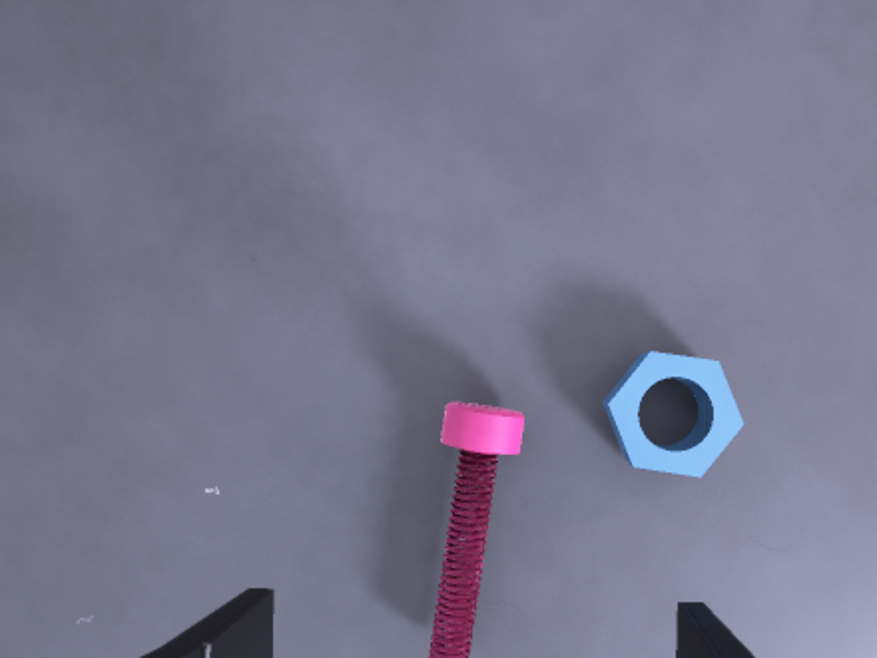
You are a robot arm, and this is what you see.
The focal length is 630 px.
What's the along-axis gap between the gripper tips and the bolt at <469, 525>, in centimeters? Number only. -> 4.4
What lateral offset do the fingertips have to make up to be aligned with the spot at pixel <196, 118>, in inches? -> 3.6 to the left
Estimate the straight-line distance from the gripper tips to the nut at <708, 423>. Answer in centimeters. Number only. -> 8.7
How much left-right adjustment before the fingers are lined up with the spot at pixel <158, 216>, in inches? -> 4.1 to the left
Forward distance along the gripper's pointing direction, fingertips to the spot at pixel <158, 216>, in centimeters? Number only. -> 6.4
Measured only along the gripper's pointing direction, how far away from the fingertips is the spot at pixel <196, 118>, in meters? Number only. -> 0.064
